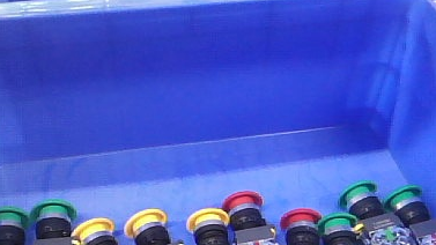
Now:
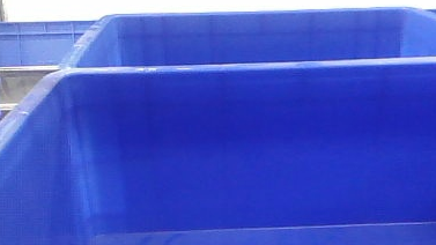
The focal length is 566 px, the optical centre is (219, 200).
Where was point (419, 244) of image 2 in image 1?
[301, 156]
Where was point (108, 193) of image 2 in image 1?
[3, 129]
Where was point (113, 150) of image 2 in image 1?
[2, 91]
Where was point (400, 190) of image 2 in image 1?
[287, 105]
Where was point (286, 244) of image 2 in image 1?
[184, 164]
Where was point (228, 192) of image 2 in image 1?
[125, 119]
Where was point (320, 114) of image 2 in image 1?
[211, 46]
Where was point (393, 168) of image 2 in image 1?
[280, 87]
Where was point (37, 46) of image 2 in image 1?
out of view
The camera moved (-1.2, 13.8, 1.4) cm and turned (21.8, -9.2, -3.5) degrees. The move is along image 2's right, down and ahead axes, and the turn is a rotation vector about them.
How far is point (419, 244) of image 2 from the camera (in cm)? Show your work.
Match in image 1: (301, 156)
Lens distortion: small
Without the rotation = (301, 156) rotated by (-21.8, 9.2, 3.5) degrees = (400, 389)
Disparity in y = 389 - 244 = 145 px
Pixels from centre = 389 - 200 = 189 px
Depth = (focal length · move down - pixels from centre · move ahead) / disparity = (566 · 13.8 - 189 · 1.4) / 145 = (7810.8 - 264.6) / 145 = 7546.2 / 145 = 52.0 cm
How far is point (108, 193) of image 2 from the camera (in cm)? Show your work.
Match in image 1: (3, 129)
Lens distortion: small
Without the rotation = (3, 129) rotated by (-21.8, 9.2, 3.5) degrees = (97, 336)
Disparity in y = 336 - 193 = 143 px
Pixels from centre = 336 - 200 = 136 px
Depth = (focal length · move down - pixels from centre · move ahead) / disparity = (566 · 13.8 - 136 · 1.4) / 143 = (7810.8 - 190.4) / 143 = 7620.4 / 143 = 53.3 cm
